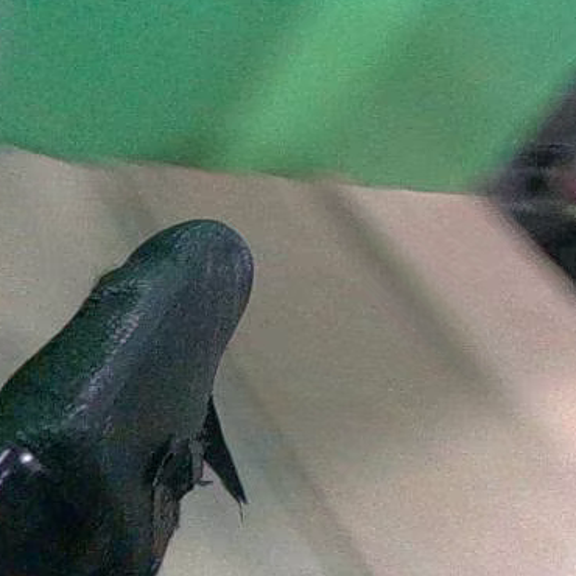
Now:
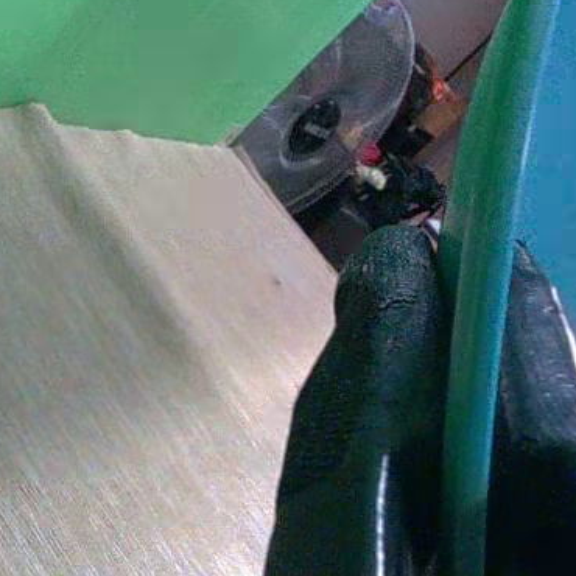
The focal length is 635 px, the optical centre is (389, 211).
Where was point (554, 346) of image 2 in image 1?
on the gripper
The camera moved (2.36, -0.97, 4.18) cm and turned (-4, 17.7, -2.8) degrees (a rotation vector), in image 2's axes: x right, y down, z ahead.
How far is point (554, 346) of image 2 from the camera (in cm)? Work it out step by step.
Same point in image 1: it moves with the camera, so can't triangulate
Depth by eye ≈ 6.5 cm
